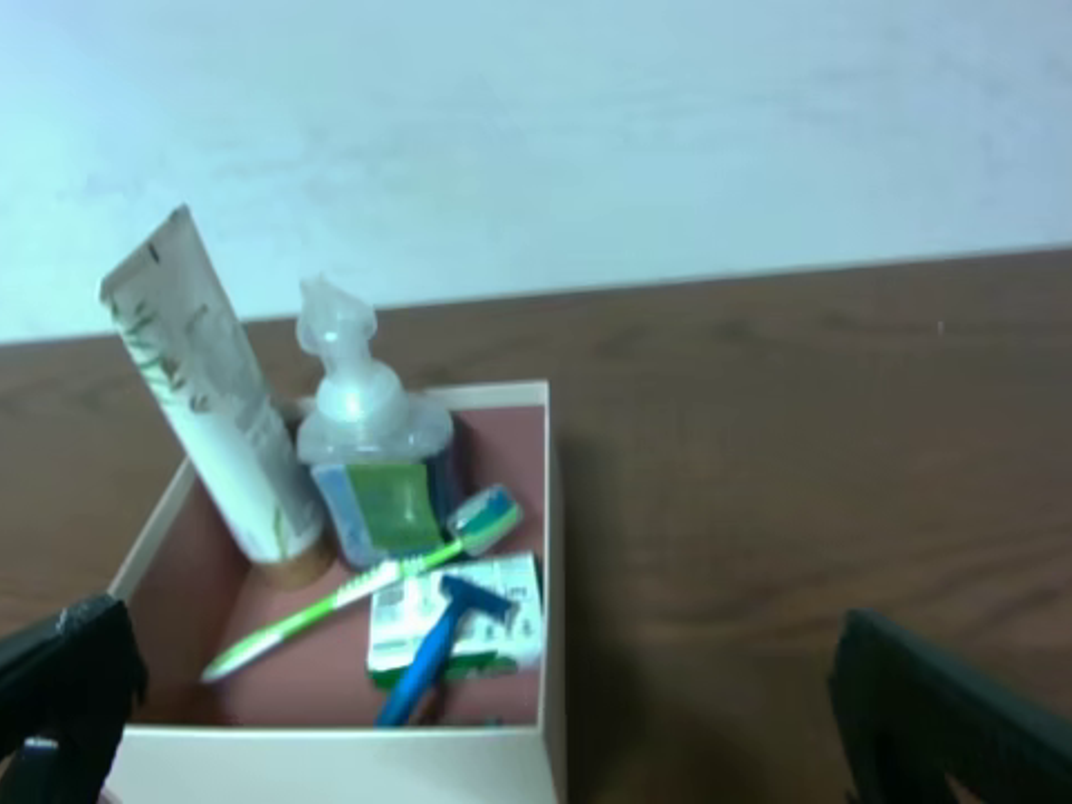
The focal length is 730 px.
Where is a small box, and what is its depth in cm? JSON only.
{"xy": [264, 738], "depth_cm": 24.4}
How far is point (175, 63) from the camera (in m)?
0.540
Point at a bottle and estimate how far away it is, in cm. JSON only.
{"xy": [378, 432], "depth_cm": 33.5}
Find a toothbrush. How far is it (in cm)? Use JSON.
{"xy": [483, 523], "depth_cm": 36.3}
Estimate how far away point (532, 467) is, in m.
0.410
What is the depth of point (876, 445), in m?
0.426
